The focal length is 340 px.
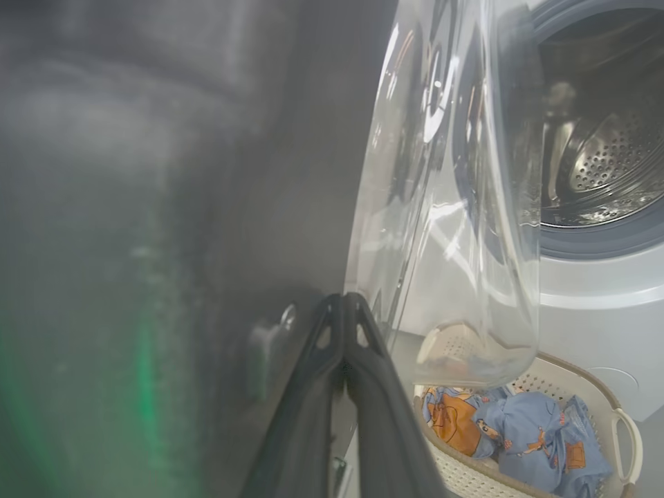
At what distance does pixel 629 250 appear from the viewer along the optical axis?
1.393 feet

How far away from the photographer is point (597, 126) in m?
0.382

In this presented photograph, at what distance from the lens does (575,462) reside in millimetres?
428

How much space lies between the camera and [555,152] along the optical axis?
41.7 centimetres

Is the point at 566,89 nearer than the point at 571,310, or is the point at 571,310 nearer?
the point at 566,89

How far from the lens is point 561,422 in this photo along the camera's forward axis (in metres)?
0.453

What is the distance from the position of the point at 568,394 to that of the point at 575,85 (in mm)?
449

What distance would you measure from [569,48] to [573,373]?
0.454 meters

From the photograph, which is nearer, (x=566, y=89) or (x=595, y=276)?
(x=566, y=89)

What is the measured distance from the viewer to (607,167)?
0.401 metres

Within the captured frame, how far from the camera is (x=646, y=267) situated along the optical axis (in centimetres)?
42.6

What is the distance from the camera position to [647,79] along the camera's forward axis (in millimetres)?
330

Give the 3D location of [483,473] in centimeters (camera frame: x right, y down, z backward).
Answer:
(17.6, 26.3, -39.6)

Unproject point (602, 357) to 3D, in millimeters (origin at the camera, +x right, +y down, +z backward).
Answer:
(420, 170, -510)

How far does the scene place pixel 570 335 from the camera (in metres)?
0.510

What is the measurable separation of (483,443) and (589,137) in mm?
437

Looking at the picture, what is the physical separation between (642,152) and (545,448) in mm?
392

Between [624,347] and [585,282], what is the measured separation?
0.414 ft

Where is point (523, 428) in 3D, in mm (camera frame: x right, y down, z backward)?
(253, 238, -444)

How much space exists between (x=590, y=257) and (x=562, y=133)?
17.7 centimetres
